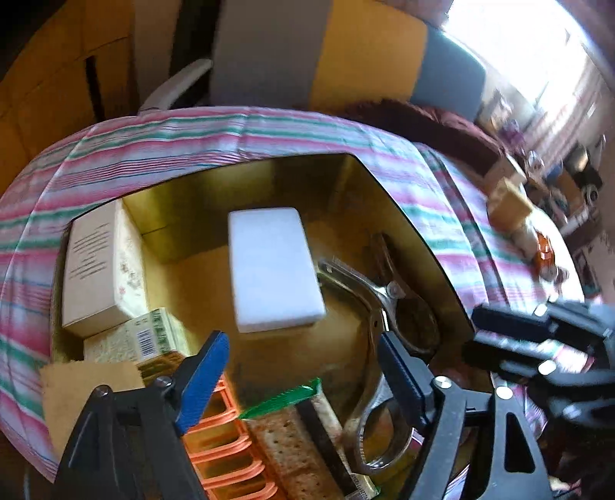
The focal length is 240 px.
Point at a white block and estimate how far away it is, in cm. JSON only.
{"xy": [276, 290], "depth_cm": 15.6}
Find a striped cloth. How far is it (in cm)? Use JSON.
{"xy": [112, 159], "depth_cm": 22.4}
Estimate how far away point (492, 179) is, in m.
0.346
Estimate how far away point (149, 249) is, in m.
0.178
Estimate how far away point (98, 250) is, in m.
0.114
